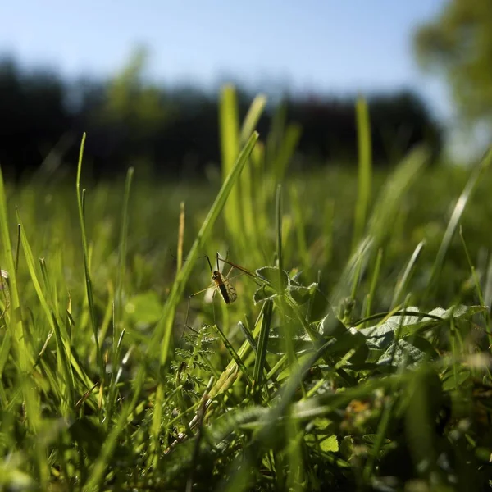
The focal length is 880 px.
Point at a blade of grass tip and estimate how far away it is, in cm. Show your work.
Location: (184, 277)
Edge pixels: (154, 449), (255, 132)
Size in pixels = sqrt((255 - 154)^2 + (449 - 132)^2) = 333 px
Real size ≈ 12.5 cm
Distance = focal length * real size / size in pixels = 880 * 12.5 / 333 = 33.0 cm
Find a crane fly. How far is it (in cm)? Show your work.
Location: (217, 285)
Edge pixels: (188, 326), (232, 265)
Size in pixels = sqrt((232 - 188)^2 + (326 - 265)^2) = 75 px
Real size ≈ 3.2 cm
Distance = focal length * real size / size in pixels = 880 * 3.2 / 75 = 37.5 cm
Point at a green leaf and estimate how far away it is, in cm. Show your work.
Location: (144, 308)
Edge pixels: (125, 310), (161, 306)
Size in pixels = sqrt((161 - 125)^2 + (310 - 306)^2) = 36 px
Real size ≈ 2.0 cm
Distance = focal length * real size / size in pixels = 880 * 2.0 / 36 = 48.9 cm
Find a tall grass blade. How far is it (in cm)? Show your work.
Location: (363, 170)
Edge pixels: (353, 249), (365, 100)
Size in pixels = sqrt((365 - 353)^2 + (249 - 100)^2) = 149 px
Real size ≈ 9.1 cm
Distance = focal length * real size / size in pixels = 880 * 9.1 / 149 = 53.7 cm
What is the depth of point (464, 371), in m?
0.34
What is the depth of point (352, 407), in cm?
31.7
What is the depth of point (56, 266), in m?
0.41
